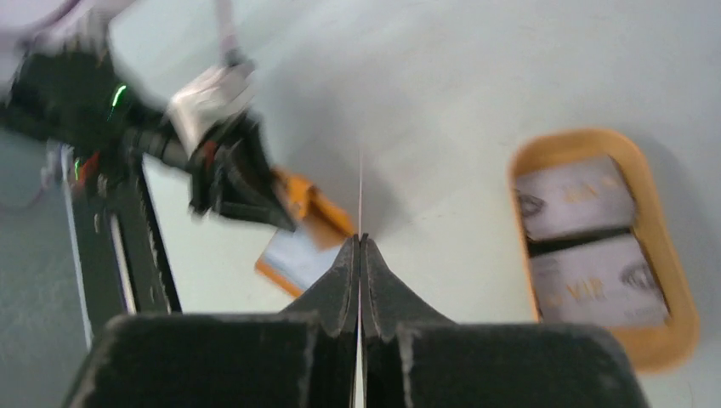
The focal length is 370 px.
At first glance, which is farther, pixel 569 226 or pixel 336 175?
pixel 336 175

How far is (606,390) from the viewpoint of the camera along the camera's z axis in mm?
30

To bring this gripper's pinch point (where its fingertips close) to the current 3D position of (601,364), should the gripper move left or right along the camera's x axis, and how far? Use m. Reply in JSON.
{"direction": "right", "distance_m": 0.022}

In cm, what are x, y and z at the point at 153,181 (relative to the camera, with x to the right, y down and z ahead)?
(-28.5, -3.1, 49.3)

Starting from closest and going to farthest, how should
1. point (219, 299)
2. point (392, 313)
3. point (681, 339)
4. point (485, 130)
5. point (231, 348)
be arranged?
point (231, 348)
point (392, 313)
point (681, 339)
point (485, 130)
point (219, 299)

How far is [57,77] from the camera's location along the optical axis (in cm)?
26.1

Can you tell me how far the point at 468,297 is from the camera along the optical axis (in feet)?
1.100

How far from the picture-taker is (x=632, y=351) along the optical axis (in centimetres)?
27.2

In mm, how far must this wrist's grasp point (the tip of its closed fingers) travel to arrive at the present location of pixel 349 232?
218

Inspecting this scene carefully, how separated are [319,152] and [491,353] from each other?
0.410 meters

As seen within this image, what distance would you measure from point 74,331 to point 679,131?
2.267 feet

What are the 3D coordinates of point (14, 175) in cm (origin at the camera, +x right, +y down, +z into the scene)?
(-55.7, -4.6, 58.0)

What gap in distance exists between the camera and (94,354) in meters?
0.032

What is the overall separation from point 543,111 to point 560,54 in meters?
0.070

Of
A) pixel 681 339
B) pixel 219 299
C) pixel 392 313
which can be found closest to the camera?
pixel 392 313

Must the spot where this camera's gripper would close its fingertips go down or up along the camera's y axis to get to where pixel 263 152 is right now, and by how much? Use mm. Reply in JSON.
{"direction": "up", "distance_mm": 67}

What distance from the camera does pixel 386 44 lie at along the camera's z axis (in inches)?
17.70

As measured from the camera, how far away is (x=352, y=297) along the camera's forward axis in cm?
8.7

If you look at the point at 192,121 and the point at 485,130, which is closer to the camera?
the point at 192,121

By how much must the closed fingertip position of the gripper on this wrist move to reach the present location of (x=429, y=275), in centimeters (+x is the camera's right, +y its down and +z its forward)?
(6.5, 5.2, 20.2)

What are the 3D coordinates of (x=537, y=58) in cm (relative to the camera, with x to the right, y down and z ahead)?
(18.5, -15.5, 38.7)

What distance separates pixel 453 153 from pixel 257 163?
0.650 ft

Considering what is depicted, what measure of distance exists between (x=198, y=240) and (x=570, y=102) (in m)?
0.439

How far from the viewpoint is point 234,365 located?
0.031m

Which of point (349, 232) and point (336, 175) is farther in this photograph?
point (336, 175)

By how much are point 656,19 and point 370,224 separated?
354 millimetres

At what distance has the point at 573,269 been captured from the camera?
0.998ft
